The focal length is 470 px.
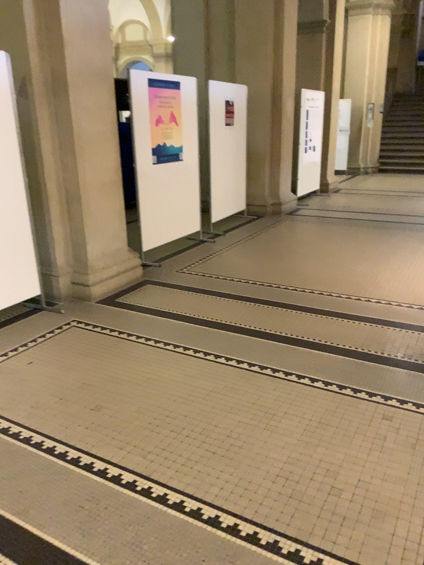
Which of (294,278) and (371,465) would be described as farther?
(294,278)

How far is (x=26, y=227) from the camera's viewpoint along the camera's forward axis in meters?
3.63

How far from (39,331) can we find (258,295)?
1802 mm

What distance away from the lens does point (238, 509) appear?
5.98 feet

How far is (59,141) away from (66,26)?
32.9 inches

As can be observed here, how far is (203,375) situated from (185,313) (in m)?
1.00

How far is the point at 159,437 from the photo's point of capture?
227 centimetres

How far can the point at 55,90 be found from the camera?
3629mm

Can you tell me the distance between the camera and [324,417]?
7.82ft

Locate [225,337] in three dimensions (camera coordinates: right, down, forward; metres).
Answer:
(0.10, 0.44, 3.33)

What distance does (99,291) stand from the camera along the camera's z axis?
163 inches

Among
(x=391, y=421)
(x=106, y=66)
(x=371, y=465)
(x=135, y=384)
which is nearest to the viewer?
(x=371, y=465)

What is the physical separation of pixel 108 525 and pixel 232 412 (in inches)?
34.4

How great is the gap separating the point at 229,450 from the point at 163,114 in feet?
12.5

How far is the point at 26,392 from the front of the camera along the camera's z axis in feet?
8.77

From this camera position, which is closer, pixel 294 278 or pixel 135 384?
pixel 135 384

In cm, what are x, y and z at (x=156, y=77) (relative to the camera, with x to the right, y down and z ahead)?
(-56, -207, 488)

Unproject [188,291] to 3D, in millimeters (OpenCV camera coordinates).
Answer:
(-213, 137, 4277)

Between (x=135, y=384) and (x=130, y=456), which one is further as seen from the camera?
(x=135, y=384)

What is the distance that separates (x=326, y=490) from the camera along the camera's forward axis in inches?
75.2

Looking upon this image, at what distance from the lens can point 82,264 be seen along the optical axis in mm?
4078

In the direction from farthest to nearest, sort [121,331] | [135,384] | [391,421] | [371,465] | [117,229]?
[117,229] > [121,331] > [135,384] > [391,421] > [371,465]

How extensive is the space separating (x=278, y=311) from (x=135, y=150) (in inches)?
91.8
